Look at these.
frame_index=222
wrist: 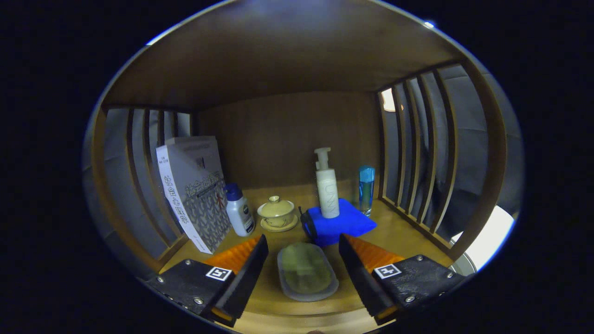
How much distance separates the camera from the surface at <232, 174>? 39.6 cm
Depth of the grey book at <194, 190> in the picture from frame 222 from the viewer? 22.6 cm
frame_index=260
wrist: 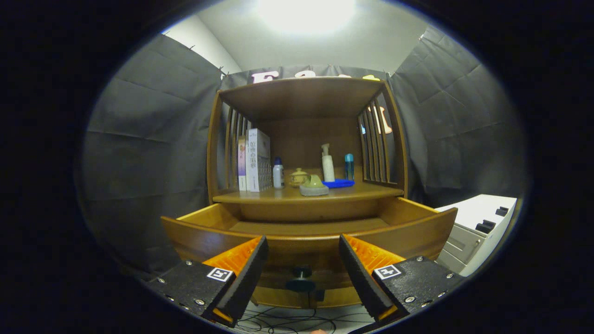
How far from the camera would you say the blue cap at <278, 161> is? 58.8 cm
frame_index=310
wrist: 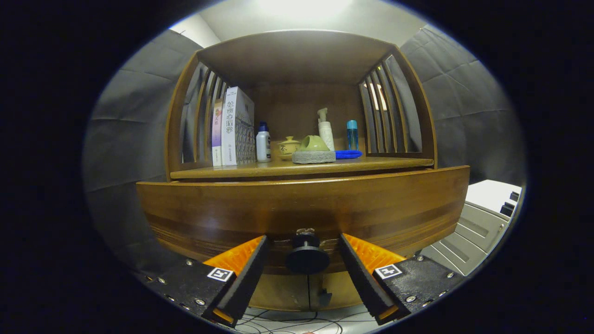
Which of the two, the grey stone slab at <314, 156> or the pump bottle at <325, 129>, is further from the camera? the pump bottle
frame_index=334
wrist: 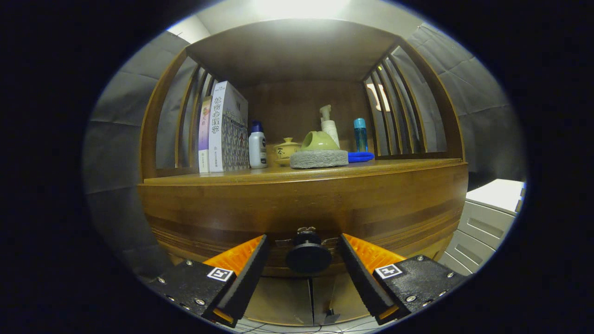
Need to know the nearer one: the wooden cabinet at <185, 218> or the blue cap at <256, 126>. the wooden cabinet
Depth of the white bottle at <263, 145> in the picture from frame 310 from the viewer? 42.4 cm
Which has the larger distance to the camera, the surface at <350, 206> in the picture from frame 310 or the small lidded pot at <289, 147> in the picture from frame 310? the small lidded pot at <289, 147> in the picture from frame 310
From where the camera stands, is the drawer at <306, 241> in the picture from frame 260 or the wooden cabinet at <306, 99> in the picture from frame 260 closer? the drawer
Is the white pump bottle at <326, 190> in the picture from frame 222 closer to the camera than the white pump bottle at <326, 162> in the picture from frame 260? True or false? true
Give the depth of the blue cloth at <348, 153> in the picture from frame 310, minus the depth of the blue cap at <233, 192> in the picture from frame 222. 13.1 cm
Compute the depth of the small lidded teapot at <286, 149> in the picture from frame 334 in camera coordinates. 37.1 cm
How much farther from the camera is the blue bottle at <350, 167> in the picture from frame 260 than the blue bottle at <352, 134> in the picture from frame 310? 13.3 cm
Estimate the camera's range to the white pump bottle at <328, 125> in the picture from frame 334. 40.6 cm
